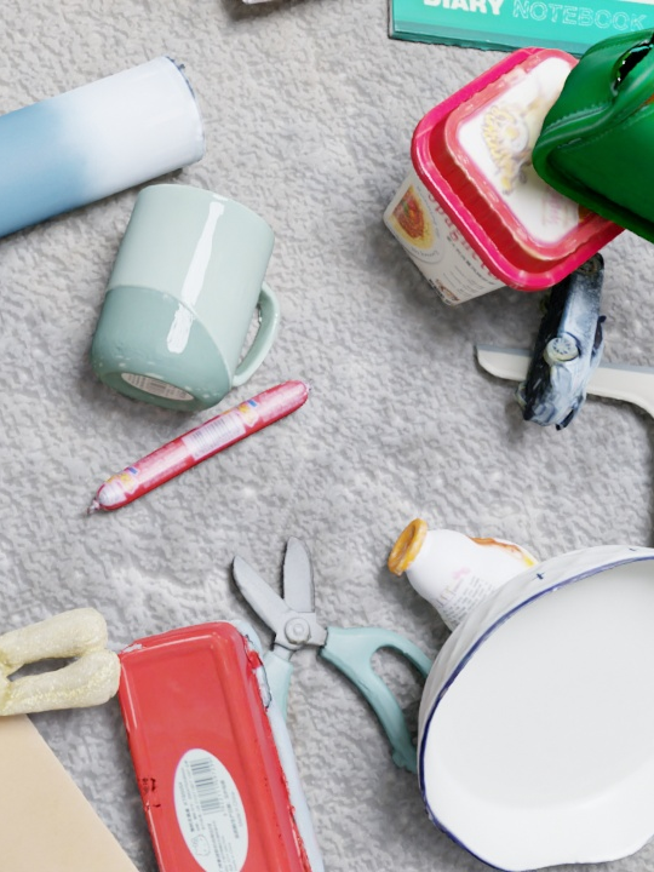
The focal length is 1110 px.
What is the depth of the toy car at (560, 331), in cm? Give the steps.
Edge pixels: (595, 254), (545, 426)
True size: about 10.7 cm
Size in pixels = sqrt((595 - 545)^2 + (426 - 254)^2) = 179 px
Depth = focal length * true size / size in pixels = 1110 * 10.7 / 179 = 66.4 cm
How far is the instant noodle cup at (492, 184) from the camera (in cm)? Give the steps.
Edge pixels: (385, 209), (564, 84)
True size: about 12.7 cm
Size in pixels = sqrt((564 - 385)^2 + (209 - 84)^2) = 218 px
Depth = focal length * true size / size in pixels = 1110 * 12.7 / 218 = 64.7 cm
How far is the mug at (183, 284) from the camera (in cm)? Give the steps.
Edge pixels: (225, 196), (159, 407)
True size: about 12.5 cm
Size in pixels = sqrt((225 - 159)^2 + (407 - 196)^2) = 221 px
Depth = focal length * true size / size in pixels = 1110 * 12.5 / 221 = 62.8 cm
